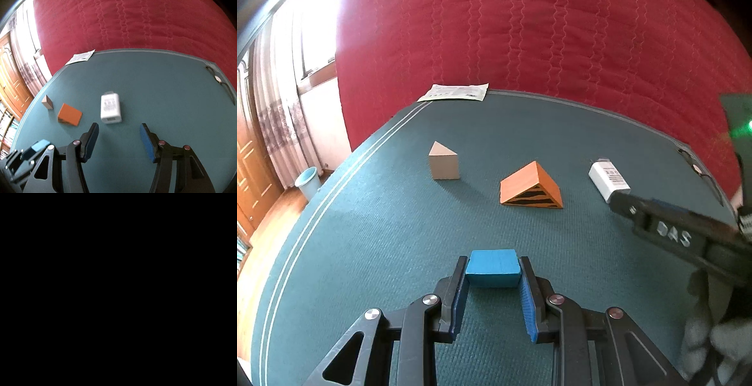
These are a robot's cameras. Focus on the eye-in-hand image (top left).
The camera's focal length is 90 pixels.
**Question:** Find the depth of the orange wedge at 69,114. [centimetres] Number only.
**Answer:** 14.0

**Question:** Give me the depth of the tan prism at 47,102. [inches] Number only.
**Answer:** 6.6

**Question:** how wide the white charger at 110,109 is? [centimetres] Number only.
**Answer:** 2.9

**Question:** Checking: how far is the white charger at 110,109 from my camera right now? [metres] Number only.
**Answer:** 0.128

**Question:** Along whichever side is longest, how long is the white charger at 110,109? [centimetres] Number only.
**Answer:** 4.7

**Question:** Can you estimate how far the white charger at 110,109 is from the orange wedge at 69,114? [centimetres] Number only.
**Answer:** 7.5

